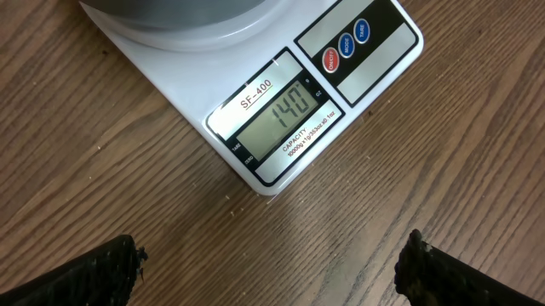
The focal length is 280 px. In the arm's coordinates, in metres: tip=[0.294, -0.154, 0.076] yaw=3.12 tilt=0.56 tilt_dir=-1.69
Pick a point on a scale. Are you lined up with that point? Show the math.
Scale: at (271, 76)
Going straight down, the gripper lands at: (264, 218)
Offset right in the image ≈ 0.002 m
Offset up in the image ≈ 0.087 m
Image right, in the arm's axes = (cos(yaw), sin(yaw)) = (cos(3.12), sin(3.12)) = (-1.000, 0.022)
Image up, in the arm's axes = (-sin(yaw), cos(yaw)) = (-0.022, -1.000)
Move = offset right × image right + offset up × image up = 0.002 × (-1.000, 0.022) + 0.087 × (-0.022, -1.000) = (-0.004, -0.087) m
New position = tip + move = (0.294, -0.154) + (-0.004, -0.087) = (0.290, -0.241) m
Distance to move = √((-0.004)² + (-0.087)²) = 0.087 m
Lined up (within 0.02 m)? 0.087 ≥ 0.02, so no
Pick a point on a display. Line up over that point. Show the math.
Display: at (292, 106)
Going straight down, the gripper lands at: (264, 218)
Offset right in the image ≈ 0.016 m
Offset up in the image ≈ 0.069 m
Image right, in the arm's axes = (cos(yaw), sin(yaw)) = (cos(3.12), sin(3.12)) = (-1.000, 0.022)
Image up, in the arm's axes = (-sin(yaw), cos(yaw)) = (-0.022, -1.000)
Move = offset right × image right + offset up × image up = 0.016 × (-1.000, 0.022) + 0.069 × (-0.022, -1.000) = (-0.018, -0.069) m
New position = tip + move = (0.294, -0.154) + (-0.018, -0.069) = (0.276, -0.223) m
Distance to move = √((-0.018)² + (-0.069)²) = 0.071 m
Lined up before the move (within 0.02 m)? 0.071 ≥ 0.02, so no
